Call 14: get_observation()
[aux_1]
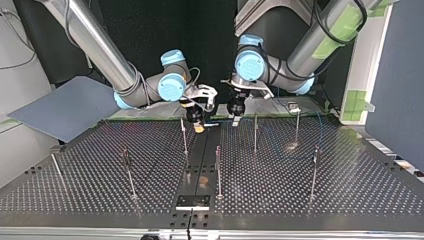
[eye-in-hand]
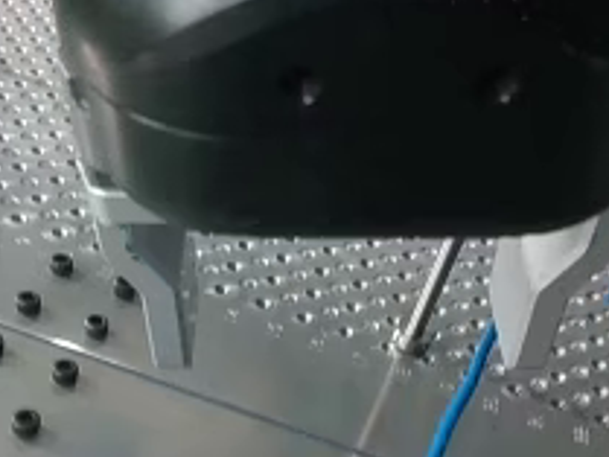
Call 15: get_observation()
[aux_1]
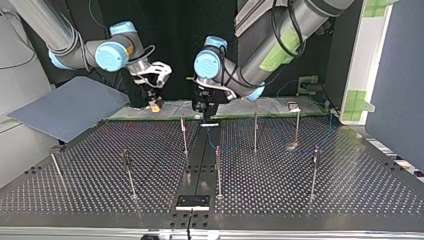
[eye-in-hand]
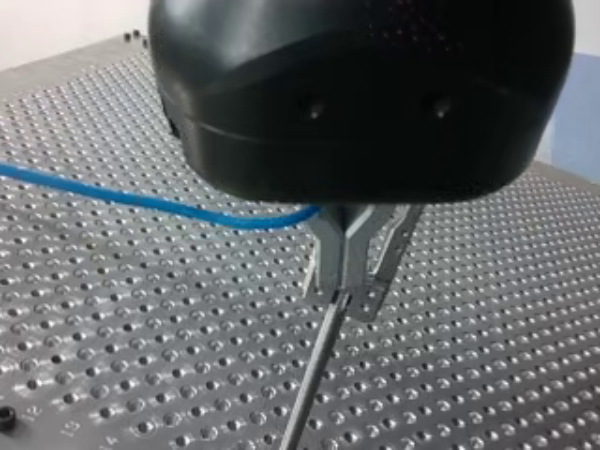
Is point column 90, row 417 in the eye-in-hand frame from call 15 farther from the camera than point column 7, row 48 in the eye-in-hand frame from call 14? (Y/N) N
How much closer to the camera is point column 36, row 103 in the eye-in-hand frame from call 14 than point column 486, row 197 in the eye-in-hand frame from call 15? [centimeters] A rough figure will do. 15
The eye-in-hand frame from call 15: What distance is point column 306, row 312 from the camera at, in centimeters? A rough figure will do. 39
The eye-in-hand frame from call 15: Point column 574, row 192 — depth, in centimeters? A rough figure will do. 74
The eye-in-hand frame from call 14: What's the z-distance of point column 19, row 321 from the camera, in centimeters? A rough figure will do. 35
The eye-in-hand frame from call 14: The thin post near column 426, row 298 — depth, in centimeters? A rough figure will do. 39
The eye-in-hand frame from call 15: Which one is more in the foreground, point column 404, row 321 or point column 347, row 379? point column 347, row 379
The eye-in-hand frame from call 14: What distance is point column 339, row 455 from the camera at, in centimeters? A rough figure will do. 34
